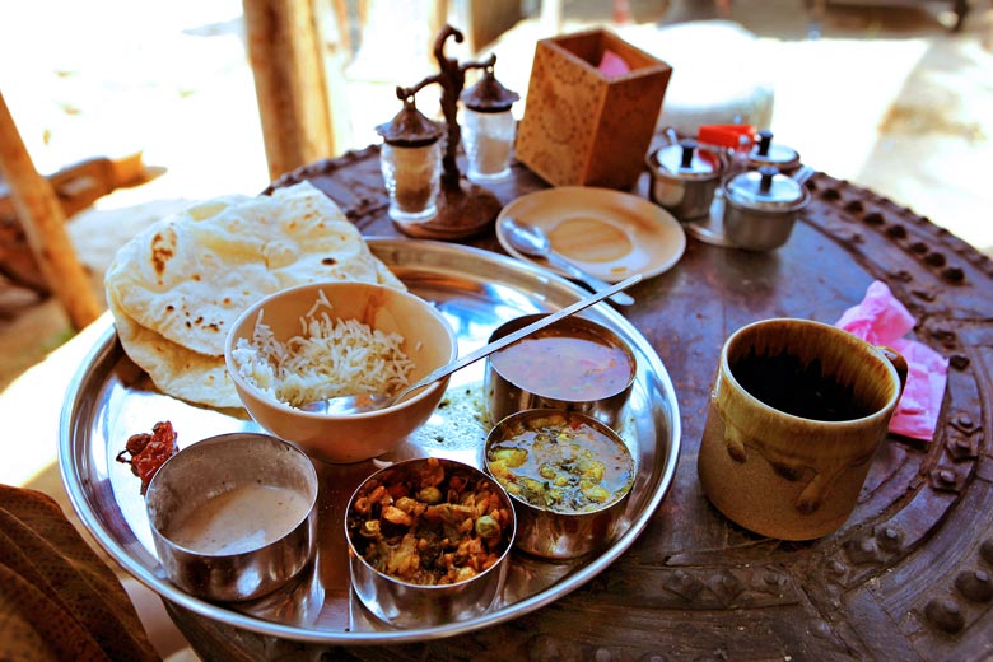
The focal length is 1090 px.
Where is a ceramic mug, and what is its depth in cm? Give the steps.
Location: (795, 425)
Edges: (751, 530), (838, 329)
Span in the image = sqrt((838 - 751)^2 + (530 - 329)^2) = 219 px
Real span ≈ 10.5 cm
Depth = focal length * real span / span in the image = 1090 * 10.5 / 219 = 52.3 cm
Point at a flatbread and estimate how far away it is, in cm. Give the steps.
Location: (224, 279)
Edges: (120, 338), (344, 215)
Span in the image = sqrt((344 - 120)^2 + (338 - 215)^2) = 256 px
Real span ≈ 15.4 cm
Depth = focal length * real span / span in the image = 1090 * 15.4 / 256 = 65.6 cm
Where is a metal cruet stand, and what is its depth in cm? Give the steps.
Location: (453, 186)
Edges: (446, 26), (458, 237)
Span in the image = sqrt((458 - 446)^2 + (237 - 26)^2) = 211 px
Real span ≈ 14.5 cm
Depth = focal length * real span / span in the image = 1090 * 14.5 / 211 = 74.9 cm
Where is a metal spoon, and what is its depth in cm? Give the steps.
Location: (460, 363)
Edges: (302, 409), (640, 279)
Span in the image = sqrt((640 - 302)^2 + (409 - 279)^2) = 362 px
Real span ≈ 18.9 cm
Depth = focal length * real span / span in the image = 1090 * 18.9 / 362 = 56.9 cm
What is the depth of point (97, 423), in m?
0.595
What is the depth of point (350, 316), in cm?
62.0
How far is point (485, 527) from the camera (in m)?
0.496
